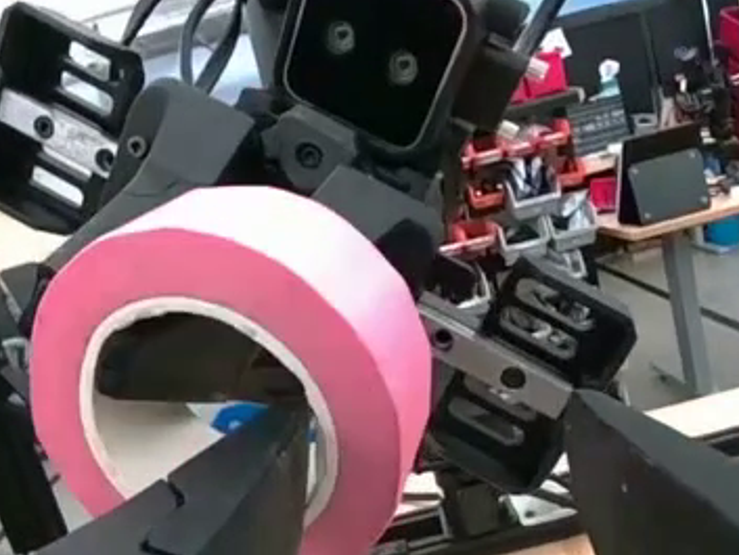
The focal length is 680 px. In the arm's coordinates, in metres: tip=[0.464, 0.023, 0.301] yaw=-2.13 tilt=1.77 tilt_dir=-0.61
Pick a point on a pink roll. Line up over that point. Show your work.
Pink roll: at (239, 256)
Going straight down, the gripper lands at: (437, 418)
Gap right in the picture ≈ -0.020 m
Gap up in the picture ≈ -0.017 m, ignoring height (the point only appears above the landing spot because of the viewpoint)
Picture right, in the arm's axes = (cos(yaw), sin(yaw)) = (cos(-2.13), sin(-2.13)) = (-0.531, -0.848)
Picture up, in the arm's axes = (-sin(yaw), cos(yaw)) = (0.848, -0.531)
Move = gap right * picture right + gap up * picture up = -0.020 * (-0.531, -0.848) + (-0.017) * (0.848, -0.531) = (-0.004, 0.026) m
Goal = tip + move = (0.464, 0.023) + (-0.004, 0.026) = (0.460, 0.049) m
Length of the move = sqrt((-0.004)^2 + 0.026^2) = 0.026 m
Lined up before moving (within 0.02 m)? 0.026 >= 0.02, so no
